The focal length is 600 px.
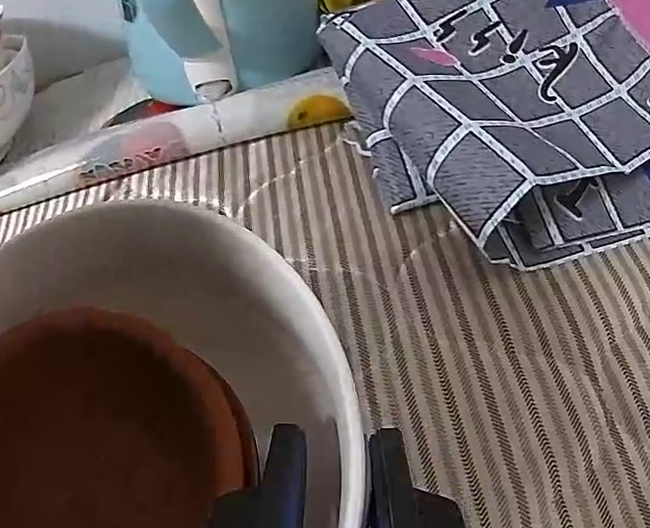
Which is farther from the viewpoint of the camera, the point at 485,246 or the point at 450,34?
the point at 450,34

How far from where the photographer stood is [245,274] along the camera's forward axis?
125 millimetres

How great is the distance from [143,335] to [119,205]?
31mm

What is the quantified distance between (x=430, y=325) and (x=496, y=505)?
9.0 cm

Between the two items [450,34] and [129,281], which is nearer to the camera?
[129,281]

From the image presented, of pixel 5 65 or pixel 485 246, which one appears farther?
pixel 5 65

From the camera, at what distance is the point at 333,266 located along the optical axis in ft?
0.98

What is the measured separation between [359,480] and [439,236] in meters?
0.23

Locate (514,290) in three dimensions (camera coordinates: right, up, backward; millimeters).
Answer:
(89, -12, -271)

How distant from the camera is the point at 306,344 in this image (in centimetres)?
11.4

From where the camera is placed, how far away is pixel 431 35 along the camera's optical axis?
32.0 centimetres

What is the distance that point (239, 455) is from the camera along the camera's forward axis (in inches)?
4.52

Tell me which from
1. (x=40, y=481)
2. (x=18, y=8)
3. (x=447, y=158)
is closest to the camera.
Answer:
(x=40, y=481)

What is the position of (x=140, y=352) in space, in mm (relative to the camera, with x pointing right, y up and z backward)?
(-40, -19, -126)

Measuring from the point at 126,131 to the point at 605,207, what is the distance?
0.29 metres

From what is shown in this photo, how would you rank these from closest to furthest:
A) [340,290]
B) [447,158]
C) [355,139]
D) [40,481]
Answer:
[40,481] → [447,158] → [340,290] → [355,139]

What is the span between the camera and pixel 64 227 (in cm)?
13.6

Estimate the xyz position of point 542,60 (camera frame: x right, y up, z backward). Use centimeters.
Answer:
(12.2, 11.6, -31.0)

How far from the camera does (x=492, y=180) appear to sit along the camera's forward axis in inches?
9.59

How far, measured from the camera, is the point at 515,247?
0.923ft

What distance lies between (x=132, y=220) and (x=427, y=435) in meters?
0.15

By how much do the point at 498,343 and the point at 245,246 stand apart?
167 mm

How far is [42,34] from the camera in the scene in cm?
48.4
